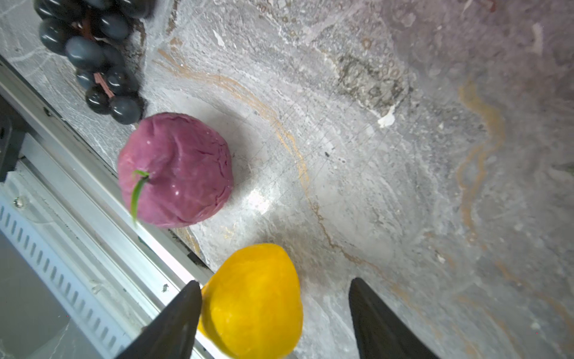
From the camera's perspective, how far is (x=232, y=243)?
140 mm

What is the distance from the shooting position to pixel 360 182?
114 millimetres

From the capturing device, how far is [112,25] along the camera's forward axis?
0.13 metres

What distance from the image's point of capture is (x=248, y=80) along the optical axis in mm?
126

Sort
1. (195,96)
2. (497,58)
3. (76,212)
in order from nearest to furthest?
(497,58), (195,96), (76,212)

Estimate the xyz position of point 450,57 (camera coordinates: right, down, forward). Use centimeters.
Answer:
(8.5, -5.4, 9.7)

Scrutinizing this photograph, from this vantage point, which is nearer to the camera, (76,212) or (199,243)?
(199,243)

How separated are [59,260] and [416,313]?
0.29 meters

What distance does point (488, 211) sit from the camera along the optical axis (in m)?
0.10

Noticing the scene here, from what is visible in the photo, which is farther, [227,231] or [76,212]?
[76,212]

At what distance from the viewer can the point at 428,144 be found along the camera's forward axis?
103mm

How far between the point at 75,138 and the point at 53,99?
1.46 inches

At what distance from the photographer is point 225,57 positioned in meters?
0.13

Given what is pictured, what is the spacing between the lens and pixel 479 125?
97 mm

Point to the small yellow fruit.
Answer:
(254, 301)

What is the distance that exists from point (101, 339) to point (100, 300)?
0.04 meters

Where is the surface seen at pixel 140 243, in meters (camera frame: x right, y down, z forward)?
(-0.112, 0.053, 0.169)

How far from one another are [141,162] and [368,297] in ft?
0.35

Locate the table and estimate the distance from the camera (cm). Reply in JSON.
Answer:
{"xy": [372, 156], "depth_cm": 11.1}

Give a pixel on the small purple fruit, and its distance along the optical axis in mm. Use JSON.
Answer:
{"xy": [175, 169], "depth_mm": 89}
